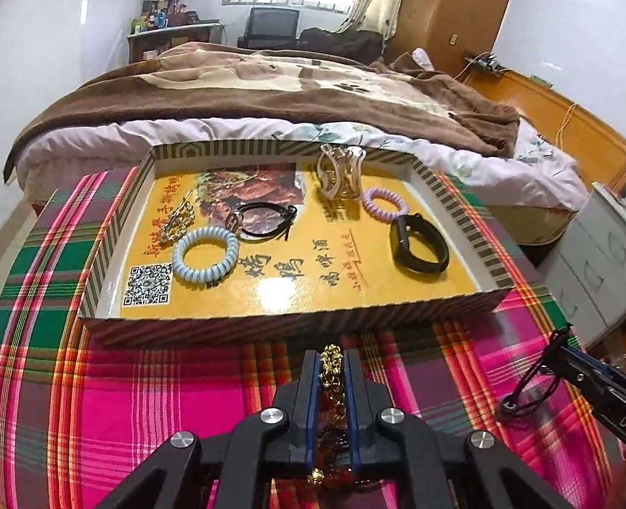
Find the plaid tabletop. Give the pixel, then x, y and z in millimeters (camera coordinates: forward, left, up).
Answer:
(147, 402), at (137, 100, -83)

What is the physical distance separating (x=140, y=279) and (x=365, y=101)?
0.88m

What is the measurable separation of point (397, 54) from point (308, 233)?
8.143 ft

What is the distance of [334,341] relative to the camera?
0.19m

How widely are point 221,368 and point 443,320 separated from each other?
0.556 feet

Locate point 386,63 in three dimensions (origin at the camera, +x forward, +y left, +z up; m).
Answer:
(2.127, -0.607, 1.708)

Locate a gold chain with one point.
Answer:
(330, 373)

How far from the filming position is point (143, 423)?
0.416ft

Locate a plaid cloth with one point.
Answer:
(123, 402)

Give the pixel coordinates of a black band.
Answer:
(416, 244)

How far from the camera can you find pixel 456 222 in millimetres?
283

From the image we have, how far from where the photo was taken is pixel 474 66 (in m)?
1.53

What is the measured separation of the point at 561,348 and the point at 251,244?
9.84 inches

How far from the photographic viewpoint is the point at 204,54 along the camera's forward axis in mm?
914

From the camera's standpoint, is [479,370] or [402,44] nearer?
[479,370]

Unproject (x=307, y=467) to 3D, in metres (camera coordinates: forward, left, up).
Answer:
(0.057, 0.002, -0.051)

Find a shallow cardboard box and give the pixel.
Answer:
(290, 318)

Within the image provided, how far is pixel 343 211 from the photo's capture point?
0.28 meters

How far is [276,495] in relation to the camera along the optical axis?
0.11m

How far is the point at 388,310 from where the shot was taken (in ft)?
0.59

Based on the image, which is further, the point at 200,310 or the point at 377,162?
the point at 377,162

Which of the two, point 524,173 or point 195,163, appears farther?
point 524,173
